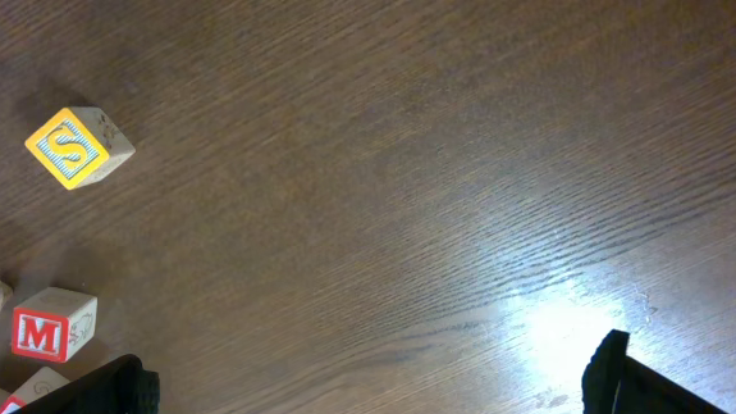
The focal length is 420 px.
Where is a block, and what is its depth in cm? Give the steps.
Pixel: (80, 145)
Edge pixels: (50, 172), (111, 119)
Size in pixels = sqrt((111 - 50)**2 + (172 - 119)**2) = 81 px
Real size ~ 4.1 cm
Distance = focal length * real size / size in pixels = 420 * 4.1 / 81 = 21.3 cm
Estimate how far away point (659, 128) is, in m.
0.248
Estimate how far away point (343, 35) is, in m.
0.225
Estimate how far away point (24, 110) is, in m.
0.228
